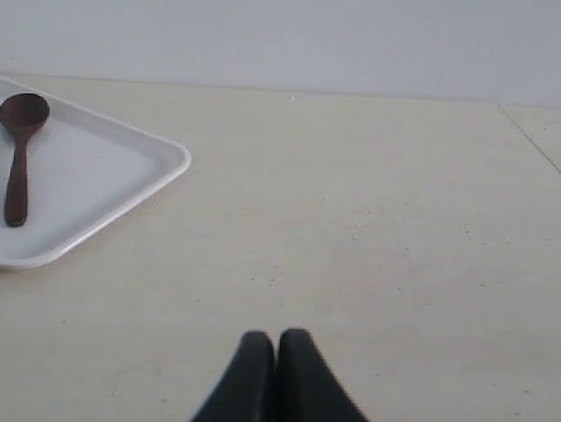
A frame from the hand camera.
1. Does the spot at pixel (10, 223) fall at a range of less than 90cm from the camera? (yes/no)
yes
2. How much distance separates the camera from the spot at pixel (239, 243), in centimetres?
44.1
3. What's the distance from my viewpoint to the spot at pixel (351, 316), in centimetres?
39.1
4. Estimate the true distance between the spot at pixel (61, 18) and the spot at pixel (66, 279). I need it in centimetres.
33.0
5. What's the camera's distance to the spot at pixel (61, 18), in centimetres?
61.0
